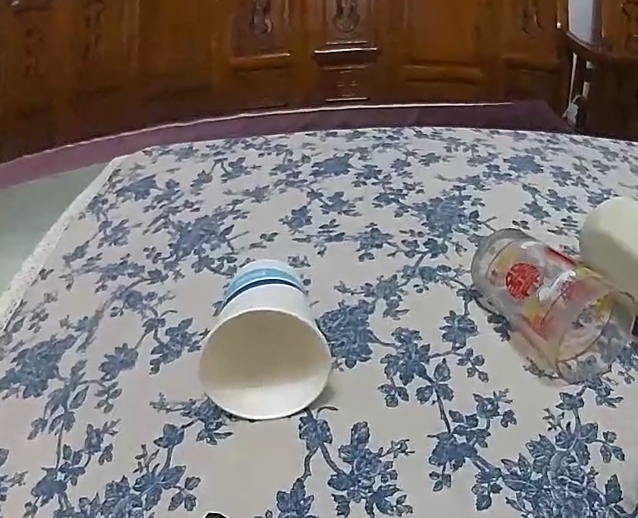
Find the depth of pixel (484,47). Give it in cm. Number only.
126.3
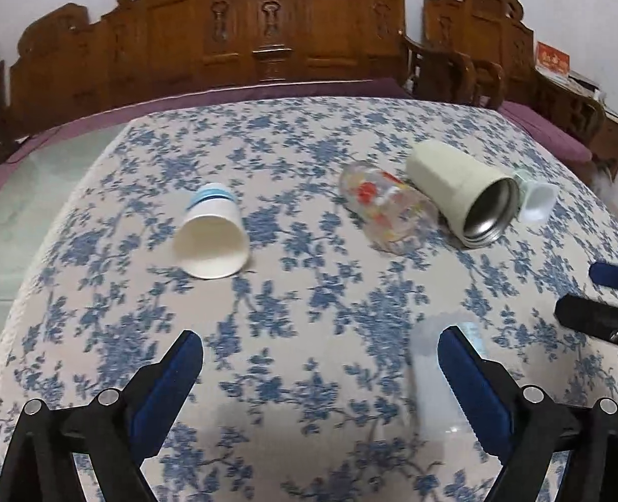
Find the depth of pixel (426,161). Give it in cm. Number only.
33.5
